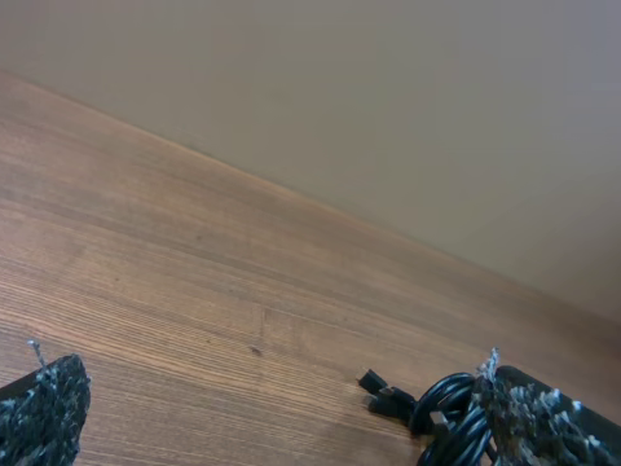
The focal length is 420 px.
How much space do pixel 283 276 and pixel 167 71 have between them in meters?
0.319

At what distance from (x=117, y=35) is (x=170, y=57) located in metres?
0.068

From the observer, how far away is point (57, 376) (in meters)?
0.081

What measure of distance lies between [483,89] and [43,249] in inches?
22.01

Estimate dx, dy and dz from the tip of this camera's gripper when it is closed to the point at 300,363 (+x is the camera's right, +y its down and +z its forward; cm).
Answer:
(-0.4, 7.4, 25.4)

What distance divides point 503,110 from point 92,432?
61.1cm

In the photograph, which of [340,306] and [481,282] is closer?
[340,306]

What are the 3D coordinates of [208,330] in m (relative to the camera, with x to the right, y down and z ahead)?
(-0.080, 0.077, 0.329)

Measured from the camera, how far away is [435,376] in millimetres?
421

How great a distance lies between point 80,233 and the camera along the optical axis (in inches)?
13.78

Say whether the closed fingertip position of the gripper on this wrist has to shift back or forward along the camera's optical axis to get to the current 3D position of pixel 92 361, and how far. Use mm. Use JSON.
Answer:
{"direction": "forward", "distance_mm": 167}

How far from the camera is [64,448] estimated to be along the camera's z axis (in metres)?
0.083

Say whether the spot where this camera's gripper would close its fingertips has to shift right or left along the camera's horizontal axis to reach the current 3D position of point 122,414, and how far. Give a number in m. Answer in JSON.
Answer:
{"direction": "left", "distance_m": 0.107}

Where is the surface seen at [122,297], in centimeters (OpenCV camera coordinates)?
(-14.4, 4.9, 31.5)

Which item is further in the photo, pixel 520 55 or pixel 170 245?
pixel 520 55

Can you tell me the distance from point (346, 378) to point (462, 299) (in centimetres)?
30.0

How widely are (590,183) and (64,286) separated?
72.9cm

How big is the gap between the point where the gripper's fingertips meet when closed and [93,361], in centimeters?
22.0

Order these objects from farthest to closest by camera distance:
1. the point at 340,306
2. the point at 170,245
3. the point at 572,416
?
the point at 340,306 > the point at 170,245 > the point at 572,416

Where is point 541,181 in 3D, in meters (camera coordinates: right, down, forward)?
(0.358, -0.079, 0.661)

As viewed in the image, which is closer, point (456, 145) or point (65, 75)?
point (65, 75)

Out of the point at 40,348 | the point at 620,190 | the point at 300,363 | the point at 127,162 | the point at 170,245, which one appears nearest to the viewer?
the point at 40,348

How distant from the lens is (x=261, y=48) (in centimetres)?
53.6

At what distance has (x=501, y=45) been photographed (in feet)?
1.821

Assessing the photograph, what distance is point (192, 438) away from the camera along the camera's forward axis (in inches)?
9.96

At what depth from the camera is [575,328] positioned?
0.702 meters

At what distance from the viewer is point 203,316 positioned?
34.0 cm
